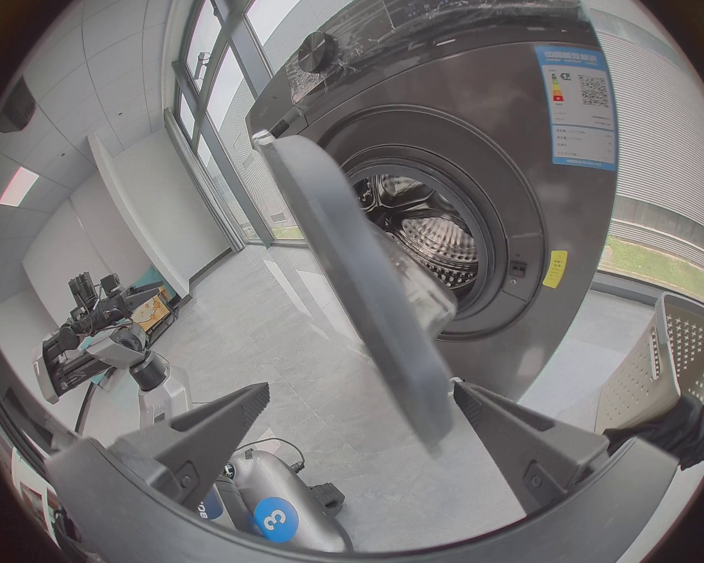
Pick the farther one: the point at x=495, y=304 or the point at x=449, y=192. Reply in plain English. Farther: the point at x=495, y=304
So how far away from us is the point at x=507, y=135 in this picture? Round it. Reply in plain English. 13 centimetres, roughly.
How far is it from the point at x=283, y=352 over to the point at x=445, y=168? Round it. Reply in plain English. Looks like 98 centimetres.
What depth does the camera see the point at x=445, y=168 at? Round it. Reply in plain English. Roughly 20 centimetres from the viewpoint.
Can you measure the point at x=488, y=124 to the point at x=507, y=135? Round it. Reply in plain English. Somewhere around 2 centimetres.
Which of these is closer to the viewer: the point at x=283, y=352 or the point at x=488, y=124? Reply in plain English. The closer one is the point at x=488, y=124.
